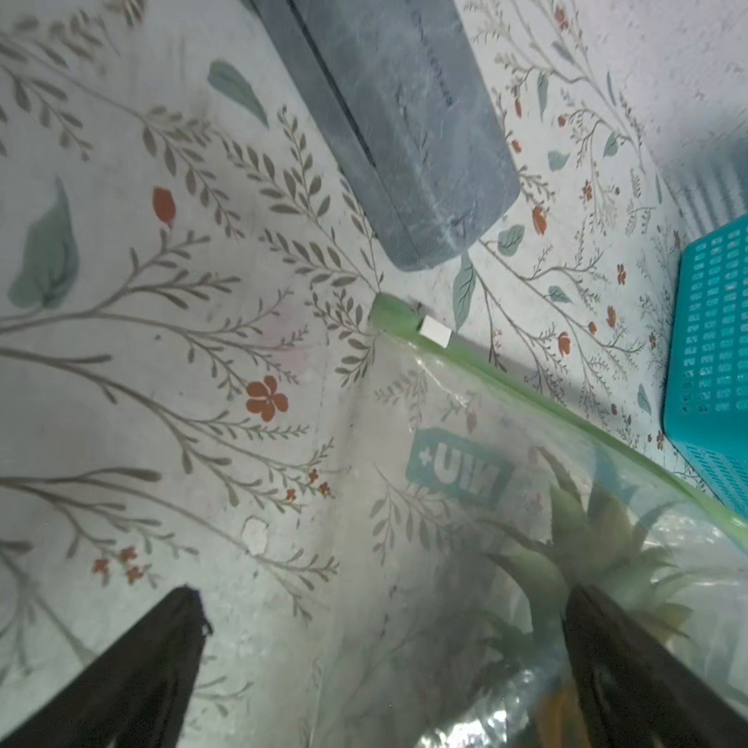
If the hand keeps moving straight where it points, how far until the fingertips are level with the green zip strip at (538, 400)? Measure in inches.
4.4
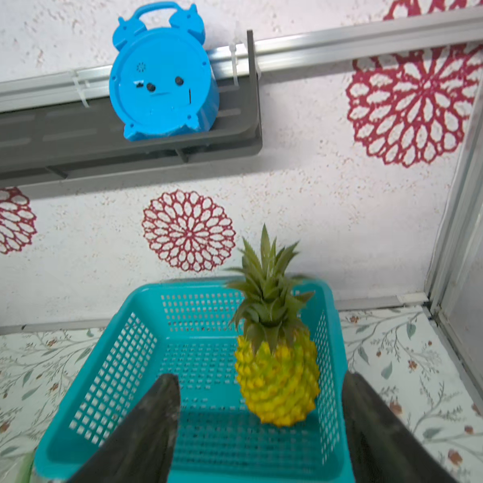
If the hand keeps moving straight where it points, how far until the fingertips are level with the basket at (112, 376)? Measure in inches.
8.3
